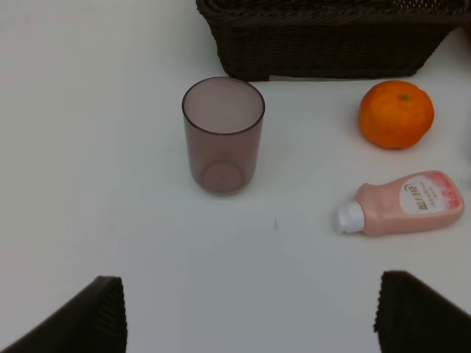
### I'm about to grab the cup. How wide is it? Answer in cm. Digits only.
7

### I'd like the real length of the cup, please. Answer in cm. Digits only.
11

